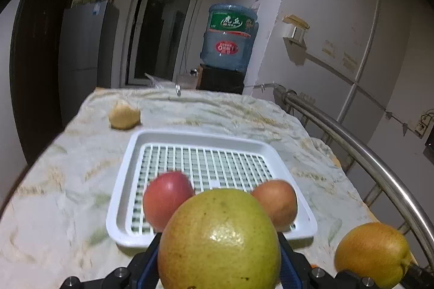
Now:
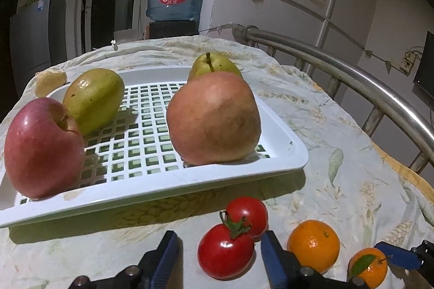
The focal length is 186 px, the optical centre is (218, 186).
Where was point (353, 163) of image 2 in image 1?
[348, 230]
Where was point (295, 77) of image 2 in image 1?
[320, 151]
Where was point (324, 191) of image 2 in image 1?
[323, 248]
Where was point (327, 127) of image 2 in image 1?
[335, 202]
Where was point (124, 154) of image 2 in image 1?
hidden
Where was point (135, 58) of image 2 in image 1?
[195, 110]
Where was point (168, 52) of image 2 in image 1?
[223, 110]
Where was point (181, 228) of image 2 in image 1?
hidden
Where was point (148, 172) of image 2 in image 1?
hidden
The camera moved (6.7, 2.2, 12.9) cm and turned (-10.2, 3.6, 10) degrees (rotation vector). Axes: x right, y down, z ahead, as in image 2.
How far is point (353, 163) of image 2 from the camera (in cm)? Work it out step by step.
Same point in image 1: (348, 230)
Lens distortion: too large to triangulate
Estimated depth ≈ 21.9 cm
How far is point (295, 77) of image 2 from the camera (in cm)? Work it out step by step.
Same point in image 1: (320, 151)
Lens distortion: too large to triangulate
Estimated depth ≈ 39.0 cm
